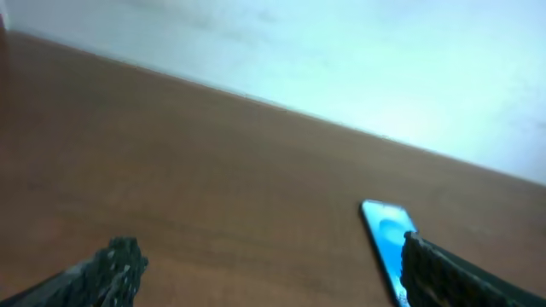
(1) fingertips to the phone under 25 cm? Yes or no?
Solution: no
